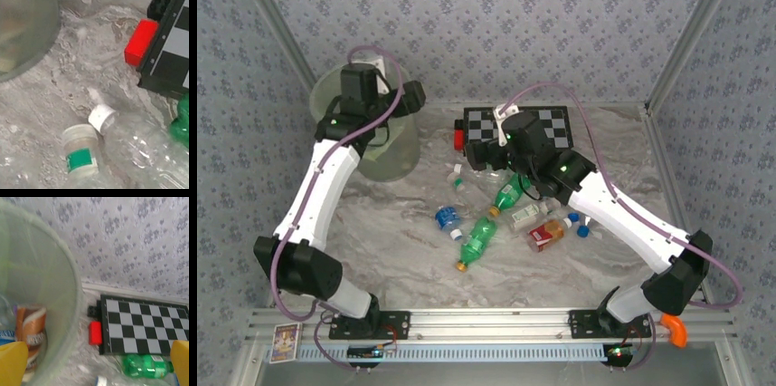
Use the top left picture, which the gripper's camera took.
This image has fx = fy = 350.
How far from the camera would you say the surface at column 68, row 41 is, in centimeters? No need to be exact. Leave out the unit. 51
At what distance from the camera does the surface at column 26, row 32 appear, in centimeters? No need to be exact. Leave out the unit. 44
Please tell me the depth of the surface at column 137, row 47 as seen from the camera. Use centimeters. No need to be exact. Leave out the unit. 45
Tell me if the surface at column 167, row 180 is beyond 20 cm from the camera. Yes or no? Yes
